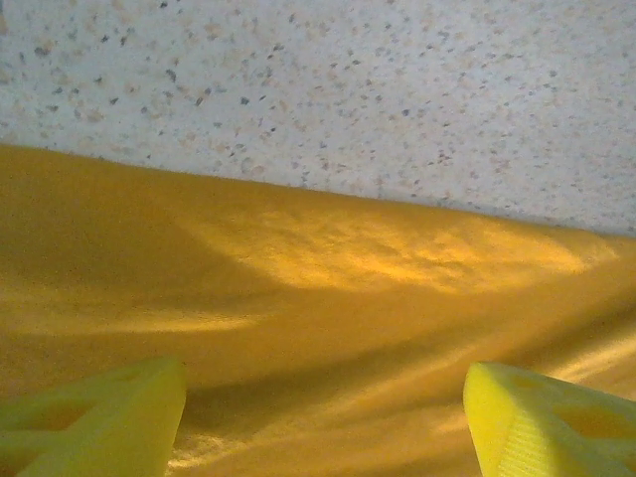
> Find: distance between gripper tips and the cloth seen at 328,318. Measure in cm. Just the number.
6.4
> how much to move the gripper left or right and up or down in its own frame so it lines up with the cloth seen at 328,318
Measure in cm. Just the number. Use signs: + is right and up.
(0.2, -2.8)
